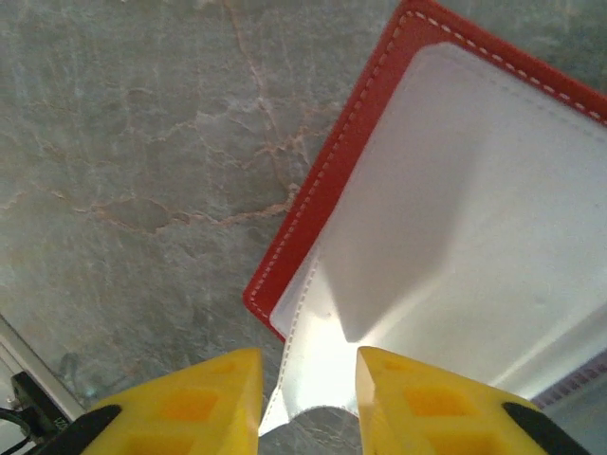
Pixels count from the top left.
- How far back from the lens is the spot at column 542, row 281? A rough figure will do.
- Around 3 inches
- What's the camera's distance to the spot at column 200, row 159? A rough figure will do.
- Around 5 inches
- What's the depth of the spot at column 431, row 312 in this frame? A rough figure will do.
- Around 3 inches
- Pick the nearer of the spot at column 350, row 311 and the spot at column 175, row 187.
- The spot at column 350, row 311
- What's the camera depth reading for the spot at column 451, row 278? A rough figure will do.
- Around 3 inches
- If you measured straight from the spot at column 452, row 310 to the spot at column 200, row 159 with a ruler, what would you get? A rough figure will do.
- Around 4 inches
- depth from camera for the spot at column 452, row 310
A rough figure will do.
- Around 3 inches
